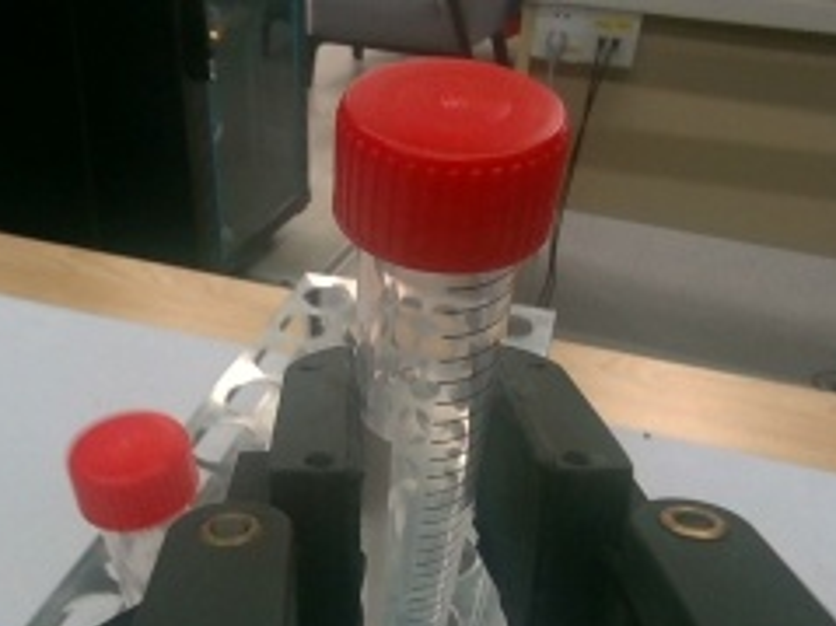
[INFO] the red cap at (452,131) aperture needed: 19 millimetres.
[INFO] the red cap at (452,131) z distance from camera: 61 millimetres.
